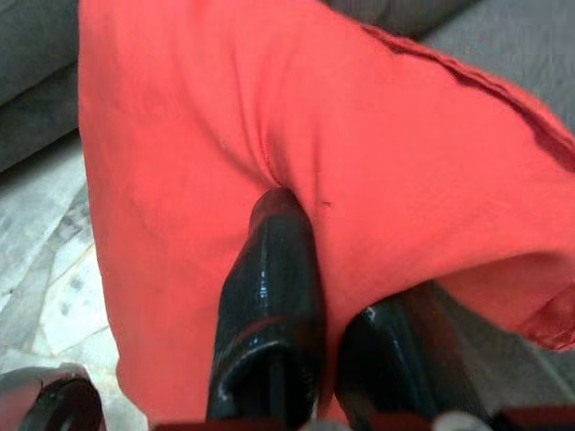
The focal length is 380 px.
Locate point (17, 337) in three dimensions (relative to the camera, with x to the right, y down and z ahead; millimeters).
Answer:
(-522, 235, 714)

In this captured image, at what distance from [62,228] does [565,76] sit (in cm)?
90.6

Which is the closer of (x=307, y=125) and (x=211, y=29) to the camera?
(x=307, y=125)

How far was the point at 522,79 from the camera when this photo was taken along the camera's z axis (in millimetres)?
133

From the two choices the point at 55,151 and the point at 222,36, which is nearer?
the point at 222,36

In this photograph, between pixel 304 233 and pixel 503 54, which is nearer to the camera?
pixel 304 233

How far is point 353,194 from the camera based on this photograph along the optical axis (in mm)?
63

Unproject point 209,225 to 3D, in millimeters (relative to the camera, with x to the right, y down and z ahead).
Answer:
(-24, 3, 112)

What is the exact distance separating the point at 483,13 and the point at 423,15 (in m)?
0.026

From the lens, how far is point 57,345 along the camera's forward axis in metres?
0.682

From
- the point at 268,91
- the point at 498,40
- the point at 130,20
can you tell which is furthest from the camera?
the point at 498,40

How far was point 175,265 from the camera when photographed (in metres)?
0.119

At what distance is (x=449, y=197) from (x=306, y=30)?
60mm

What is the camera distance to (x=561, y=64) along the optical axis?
0.431 ft

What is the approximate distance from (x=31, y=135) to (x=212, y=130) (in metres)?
0.890

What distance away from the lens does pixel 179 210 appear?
120 millimetres

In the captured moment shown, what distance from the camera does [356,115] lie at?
72mm

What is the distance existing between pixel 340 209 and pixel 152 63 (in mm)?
96

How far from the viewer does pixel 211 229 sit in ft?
0.367

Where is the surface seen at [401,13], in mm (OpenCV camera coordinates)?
(54, -95, 174)

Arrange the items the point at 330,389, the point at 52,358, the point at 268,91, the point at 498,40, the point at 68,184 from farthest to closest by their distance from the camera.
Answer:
the point at 68,184
the point at 52,358
the point at 498,40
the point at 268,91
the point at 330,389

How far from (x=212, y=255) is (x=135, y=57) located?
7.6 centimetres

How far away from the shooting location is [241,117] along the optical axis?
10.2cm
